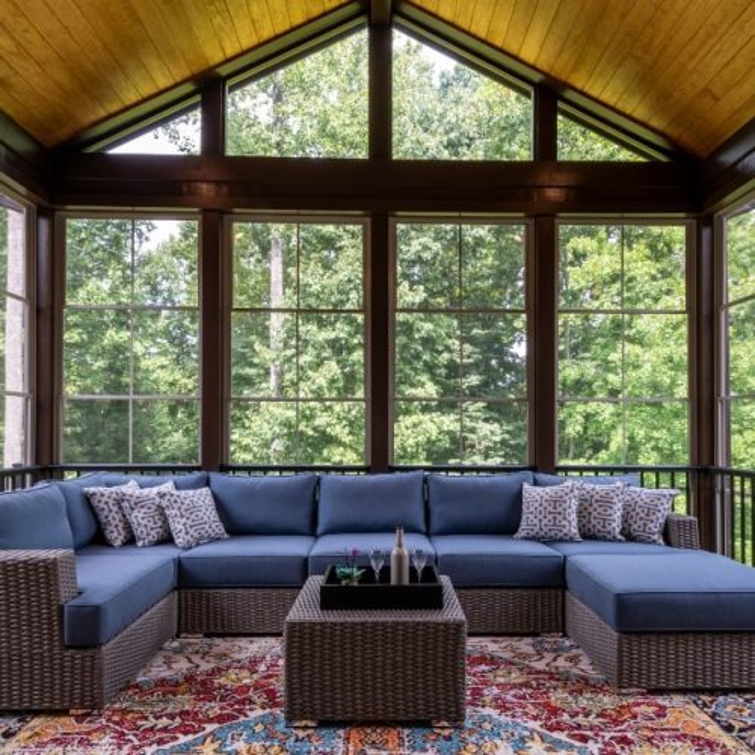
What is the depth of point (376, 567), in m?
3.172
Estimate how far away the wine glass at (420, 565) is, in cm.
322.9
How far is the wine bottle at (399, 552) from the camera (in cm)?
303.5
